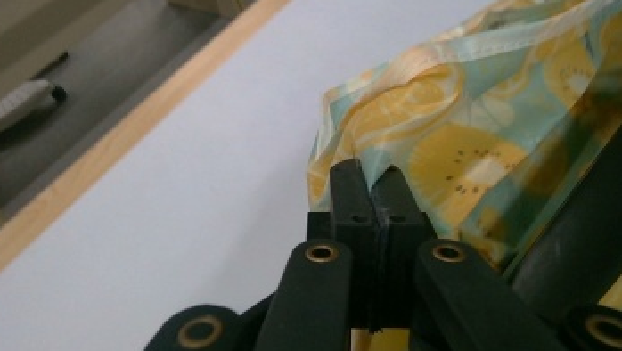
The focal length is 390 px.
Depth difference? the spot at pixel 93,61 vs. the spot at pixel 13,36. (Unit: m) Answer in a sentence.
The depth offset of the spot at pixel 93,61 relative to the spot at pixel 13,36 is 0.609 metres.

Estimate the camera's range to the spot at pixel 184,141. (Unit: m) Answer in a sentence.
Looking through the camera, the spot at pixel 184,141 is about 0.366 metres away.

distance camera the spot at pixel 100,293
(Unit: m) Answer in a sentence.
The depth of the spot at pixel 100,293 is 0.294 metres.

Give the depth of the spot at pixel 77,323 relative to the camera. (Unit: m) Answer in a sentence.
The spot at pixel 77,323 sits 0.286 metres from the camera.

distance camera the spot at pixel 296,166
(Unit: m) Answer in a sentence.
The spot at pixel 296,166 is at a depth of 0.312 metres.

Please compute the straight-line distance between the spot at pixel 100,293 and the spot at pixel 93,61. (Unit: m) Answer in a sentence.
The estimated distance from the spot at pixel 93,61 to the spot at pixel 100,293 is 1.771 metres.

